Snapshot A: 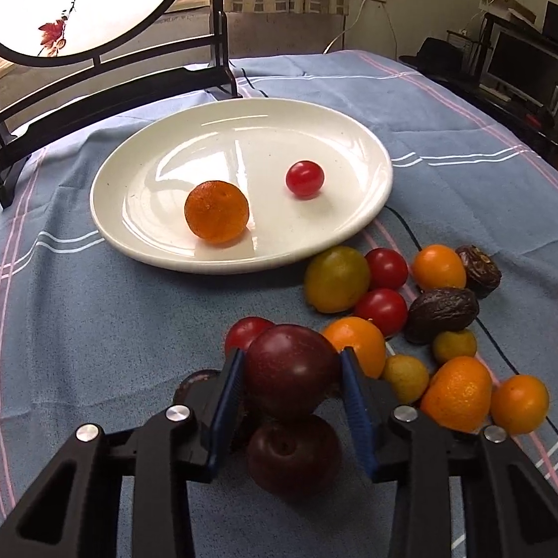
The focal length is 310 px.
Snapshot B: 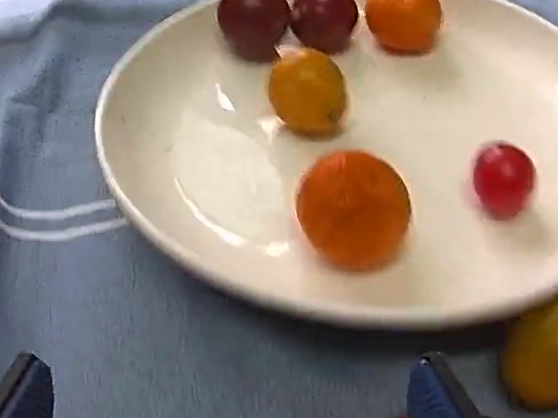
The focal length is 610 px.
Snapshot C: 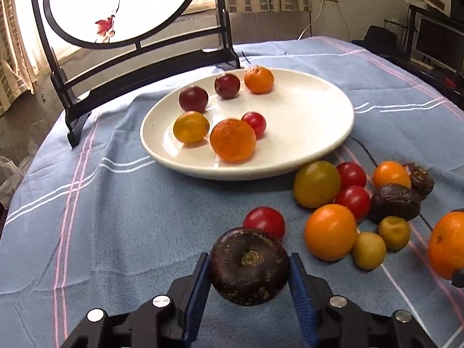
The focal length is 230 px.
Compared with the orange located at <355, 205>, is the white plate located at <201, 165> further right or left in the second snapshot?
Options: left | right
left
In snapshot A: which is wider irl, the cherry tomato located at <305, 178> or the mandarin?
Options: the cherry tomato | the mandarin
the mandarin
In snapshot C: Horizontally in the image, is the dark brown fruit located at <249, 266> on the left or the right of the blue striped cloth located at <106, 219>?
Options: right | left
right
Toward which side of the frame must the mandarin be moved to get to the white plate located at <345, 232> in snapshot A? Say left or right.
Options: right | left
right
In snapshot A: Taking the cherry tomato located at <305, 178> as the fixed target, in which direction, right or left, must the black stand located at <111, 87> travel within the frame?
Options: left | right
right
